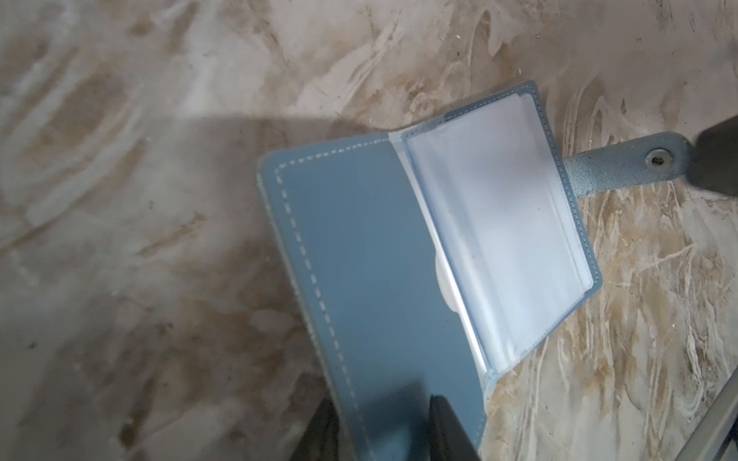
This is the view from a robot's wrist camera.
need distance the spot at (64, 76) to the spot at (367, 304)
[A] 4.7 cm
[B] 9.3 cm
[B]
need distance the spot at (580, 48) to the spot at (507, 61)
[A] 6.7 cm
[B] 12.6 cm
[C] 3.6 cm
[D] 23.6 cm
[A]
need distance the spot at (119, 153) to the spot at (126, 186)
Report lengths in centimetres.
0.8 cm
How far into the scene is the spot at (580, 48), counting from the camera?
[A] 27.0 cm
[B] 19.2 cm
[B]
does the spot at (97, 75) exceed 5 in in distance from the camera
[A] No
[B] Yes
[A]
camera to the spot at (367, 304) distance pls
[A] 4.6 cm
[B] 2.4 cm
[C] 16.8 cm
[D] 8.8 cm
[D]
